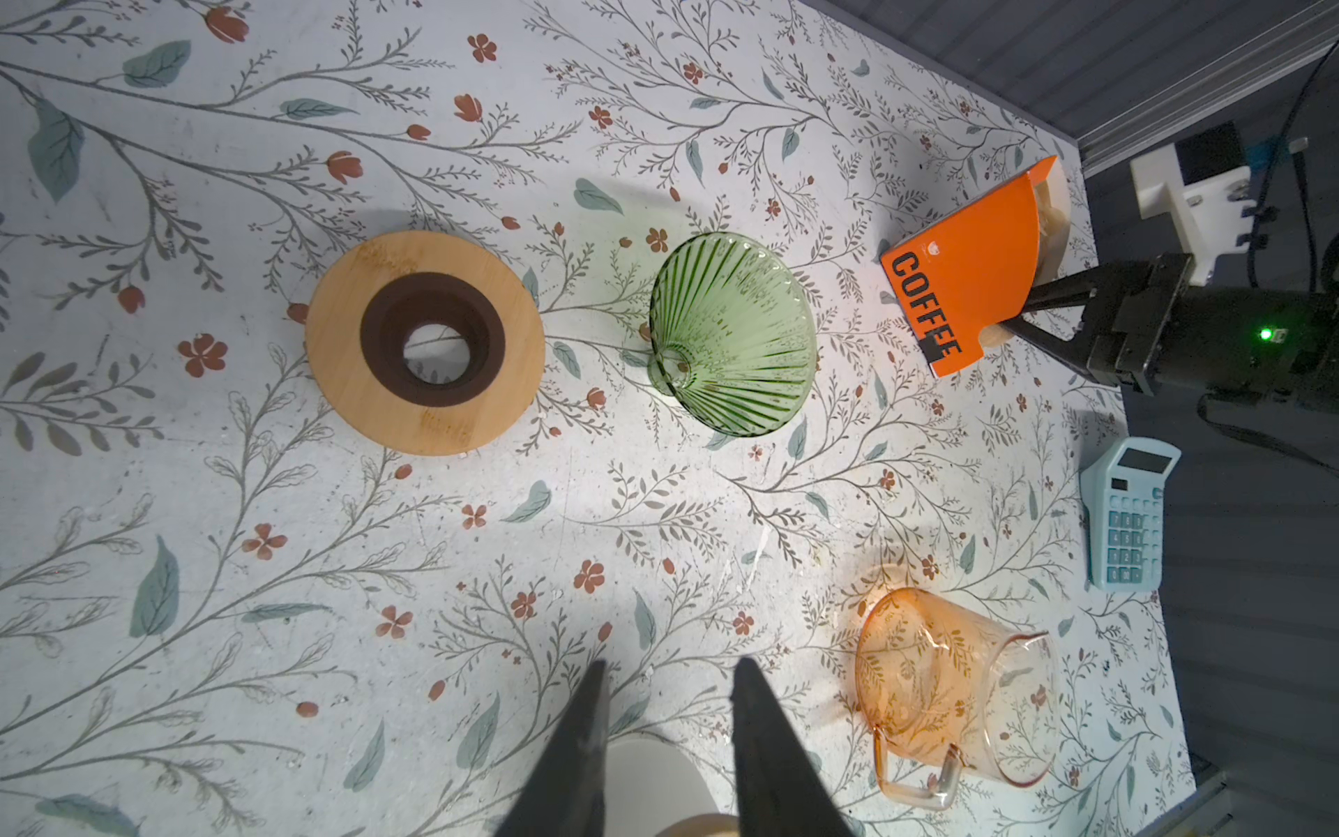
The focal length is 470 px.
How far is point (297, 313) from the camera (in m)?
0.22
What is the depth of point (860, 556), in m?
0.35
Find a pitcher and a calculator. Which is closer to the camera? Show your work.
Pitcher: at (955, 687), depth ≈ 29.5 cm
Calculator: at (1123, 480), depth ≈ 47.7 cm
Comparison: 29.5 < 47.7
Closer: pitcher
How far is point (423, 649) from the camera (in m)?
0.22
